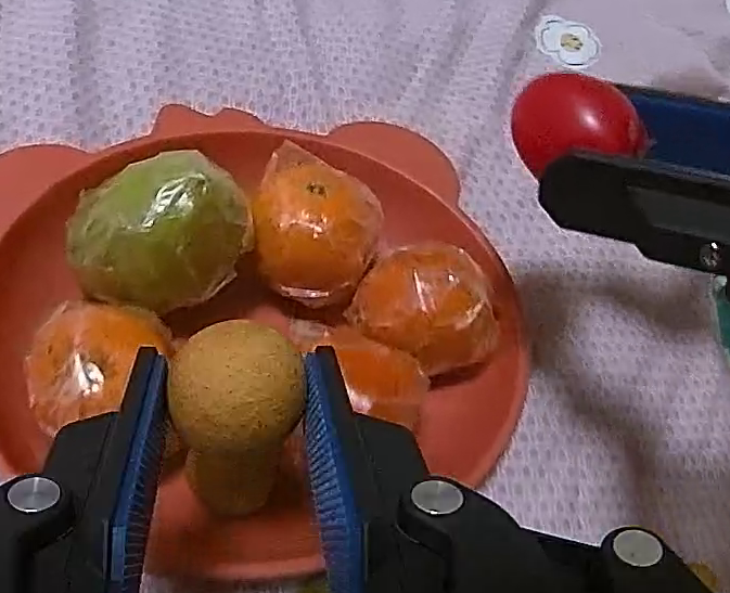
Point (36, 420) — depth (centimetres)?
14.4
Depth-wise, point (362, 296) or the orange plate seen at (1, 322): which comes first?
orange plate seen at (1, 322)
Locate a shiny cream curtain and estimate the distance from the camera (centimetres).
not visible
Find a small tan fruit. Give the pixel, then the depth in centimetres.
(232, 477), 13.9 centimetres
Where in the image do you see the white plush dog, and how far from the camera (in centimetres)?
not found
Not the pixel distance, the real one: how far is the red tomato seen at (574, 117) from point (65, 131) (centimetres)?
15.3
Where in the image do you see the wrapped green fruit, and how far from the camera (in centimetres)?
(157, 229), 15.9 centimetres
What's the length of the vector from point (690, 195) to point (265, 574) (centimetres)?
12.0
